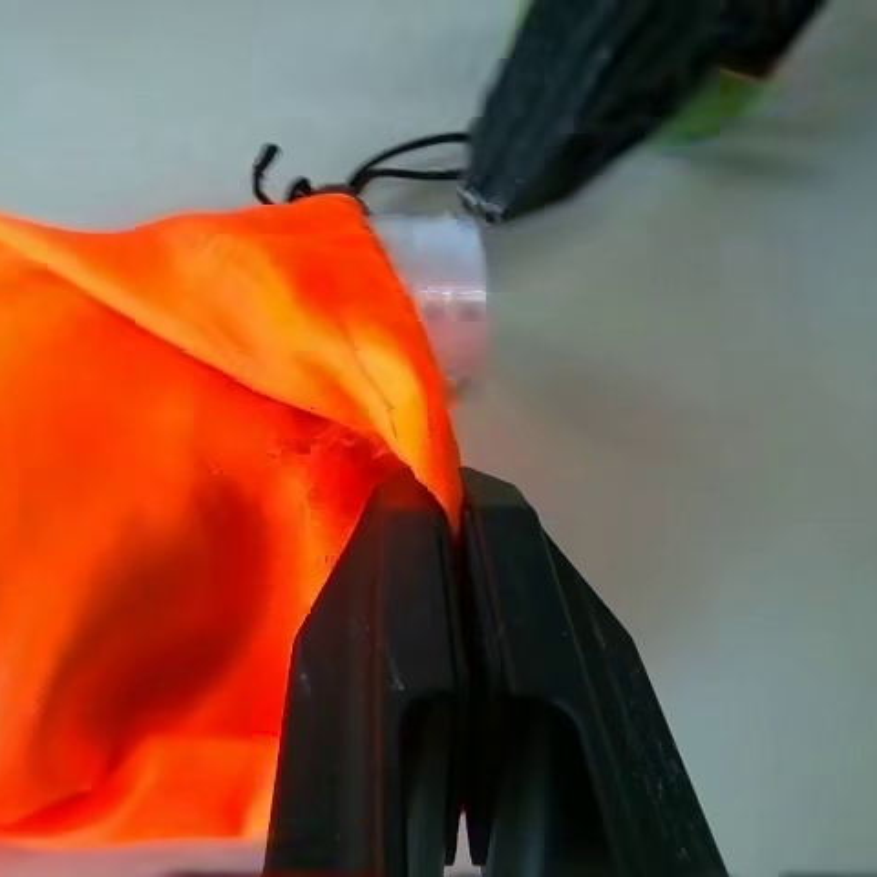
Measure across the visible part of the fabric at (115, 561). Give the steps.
Real size ≈ 8.9 cm
Edge pixels: (98, 234), (131, 841)
Size in pixels = √((131 − 98)² + (841 − 234)²) = 608 px
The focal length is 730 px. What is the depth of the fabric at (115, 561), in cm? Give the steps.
Depth = focal length × real size ÷ size in pixels = 730 × 8.9 ÷ 608 = 10.7 cm
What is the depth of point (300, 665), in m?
0.064
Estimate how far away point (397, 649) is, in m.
0.062
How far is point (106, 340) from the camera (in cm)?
11.0
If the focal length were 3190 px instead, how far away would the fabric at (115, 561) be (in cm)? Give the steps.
Depth = focal length × real size ÷ size in pixels = 3190 × 8.9 ÷ 608 = 46.7 cm
